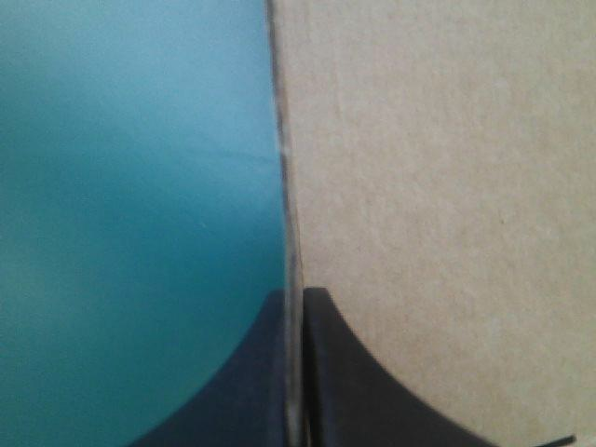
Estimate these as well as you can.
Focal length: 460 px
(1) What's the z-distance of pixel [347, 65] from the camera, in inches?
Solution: Around 9.1 in.
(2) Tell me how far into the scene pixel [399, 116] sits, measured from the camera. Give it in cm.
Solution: About 22.7 cm from the camera.
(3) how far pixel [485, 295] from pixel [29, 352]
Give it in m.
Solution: It's about 0.225 m.
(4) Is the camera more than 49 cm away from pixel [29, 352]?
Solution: No.
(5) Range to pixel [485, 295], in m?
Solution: I'd estimate 0.220 m.
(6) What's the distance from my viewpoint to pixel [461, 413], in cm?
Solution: Around 21.8 cm.
